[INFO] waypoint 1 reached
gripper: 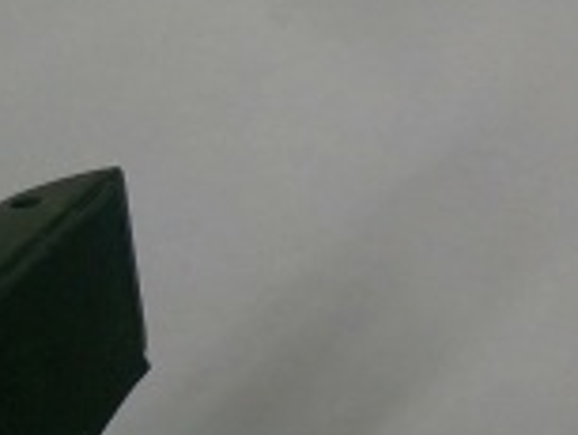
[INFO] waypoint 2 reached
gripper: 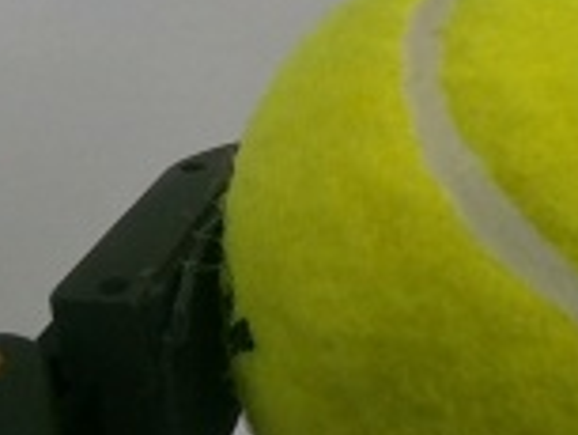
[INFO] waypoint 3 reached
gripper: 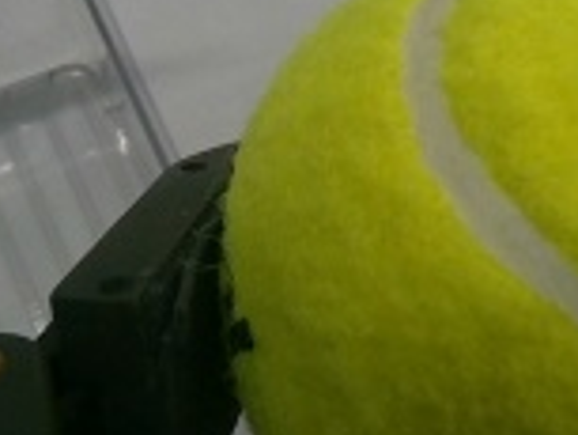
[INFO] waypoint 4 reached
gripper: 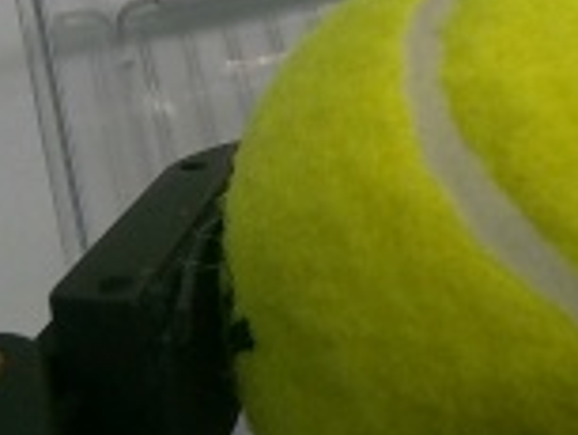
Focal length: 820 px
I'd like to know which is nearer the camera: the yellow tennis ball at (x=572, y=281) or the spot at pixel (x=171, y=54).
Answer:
The yellow tennis ball at (x=572, y=281).
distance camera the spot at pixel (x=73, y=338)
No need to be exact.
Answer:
3 in.
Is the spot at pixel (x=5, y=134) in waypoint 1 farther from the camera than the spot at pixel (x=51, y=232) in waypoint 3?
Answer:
Nope.
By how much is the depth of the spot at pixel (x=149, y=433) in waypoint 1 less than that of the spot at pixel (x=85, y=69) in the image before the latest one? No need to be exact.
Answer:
3 in.
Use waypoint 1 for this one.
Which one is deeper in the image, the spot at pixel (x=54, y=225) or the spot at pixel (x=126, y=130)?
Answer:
The spot at pixel (x=126, y=130).
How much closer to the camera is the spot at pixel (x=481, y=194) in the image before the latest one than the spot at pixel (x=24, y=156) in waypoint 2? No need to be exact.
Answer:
7 in.
